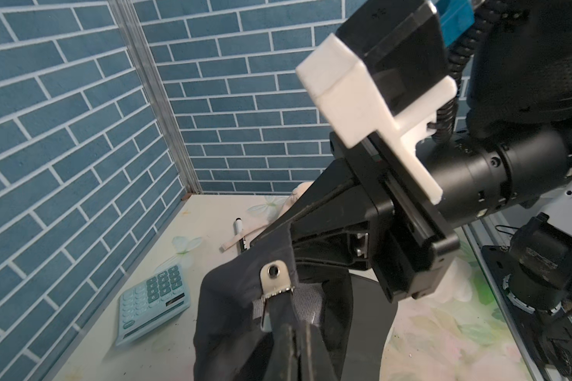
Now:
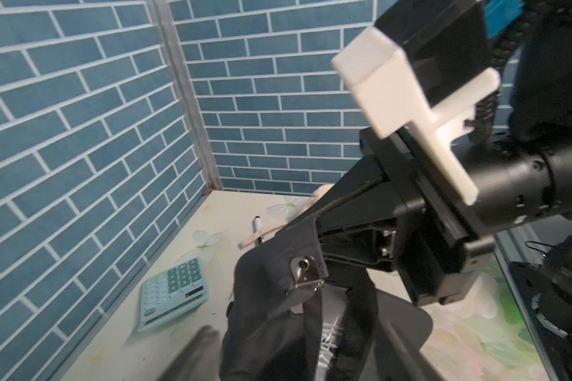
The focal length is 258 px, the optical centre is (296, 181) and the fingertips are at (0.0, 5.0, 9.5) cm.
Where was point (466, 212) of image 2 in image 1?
[432, 212]
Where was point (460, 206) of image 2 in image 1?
[427, 206]
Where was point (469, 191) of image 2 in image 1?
[434, 191]
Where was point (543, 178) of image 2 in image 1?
[500, 173]
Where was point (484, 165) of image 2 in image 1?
[448, 164]
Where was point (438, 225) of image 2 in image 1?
[408, 225]
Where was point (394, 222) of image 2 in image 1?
[366, 224]
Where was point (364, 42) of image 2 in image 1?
[327, 52]
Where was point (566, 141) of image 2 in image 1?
[518, 136]
